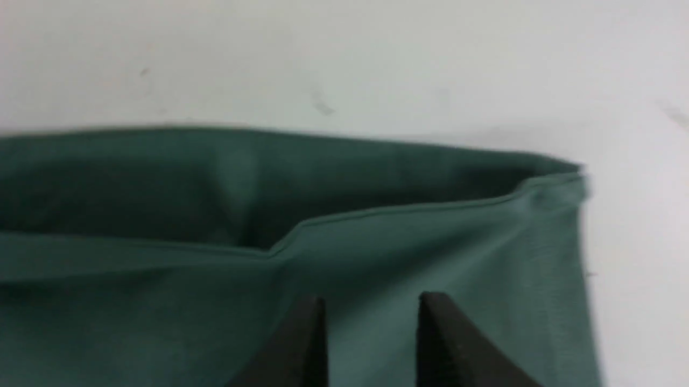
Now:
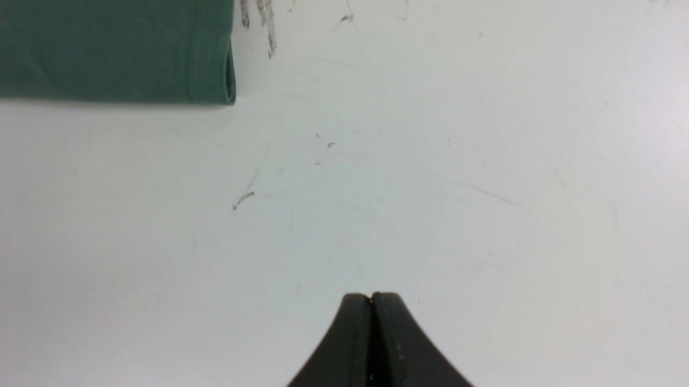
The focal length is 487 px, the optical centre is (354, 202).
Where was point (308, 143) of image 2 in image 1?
out of view
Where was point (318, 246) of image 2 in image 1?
out of view
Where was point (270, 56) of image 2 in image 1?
out of view
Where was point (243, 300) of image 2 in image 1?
out of view
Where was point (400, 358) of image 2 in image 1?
on the gripper
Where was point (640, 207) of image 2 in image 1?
out of view
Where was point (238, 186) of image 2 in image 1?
out of view
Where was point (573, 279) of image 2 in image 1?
out of view
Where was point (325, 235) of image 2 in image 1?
out of view
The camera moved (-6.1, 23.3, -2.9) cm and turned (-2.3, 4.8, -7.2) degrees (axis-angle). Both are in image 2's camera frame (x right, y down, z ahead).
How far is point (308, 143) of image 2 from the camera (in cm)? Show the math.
In image 1: out of view, so can't triangulate
Estimated depth ≈ 30.0 cm
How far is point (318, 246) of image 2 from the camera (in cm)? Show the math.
In image 1: out of view, so can't triangulate
Estimated depth ≈ 30.5 cm
